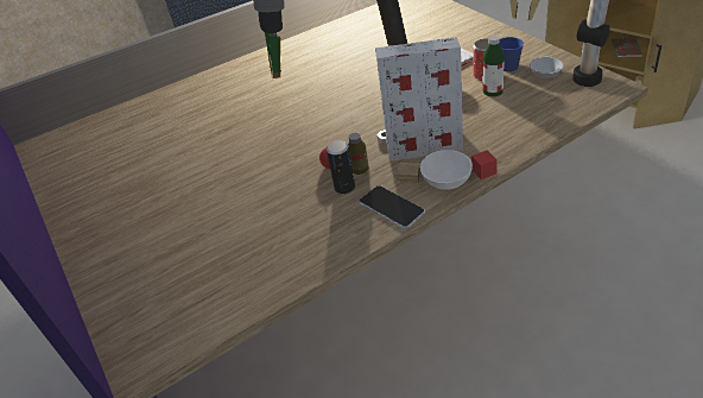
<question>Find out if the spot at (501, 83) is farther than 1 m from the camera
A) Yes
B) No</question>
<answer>A)</answer>
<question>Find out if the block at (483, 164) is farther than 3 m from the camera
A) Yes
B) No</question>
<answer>B)</answer>
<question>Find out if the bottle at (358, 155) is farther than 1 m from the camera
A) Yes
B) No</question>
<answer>A)</answer>
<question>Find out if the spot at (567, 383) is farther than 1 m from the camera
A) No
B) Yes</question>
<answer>B)</answer>
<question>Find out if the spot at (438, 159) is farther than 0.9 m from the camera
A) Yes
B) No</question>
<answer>A)</answer>
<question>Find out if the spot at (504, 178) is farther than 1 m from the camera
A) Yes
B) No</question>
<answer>A)</answer>
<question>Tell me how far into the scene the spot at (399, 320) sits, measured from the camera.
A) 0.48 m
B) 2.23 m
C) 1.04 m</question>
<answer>B)</answer>
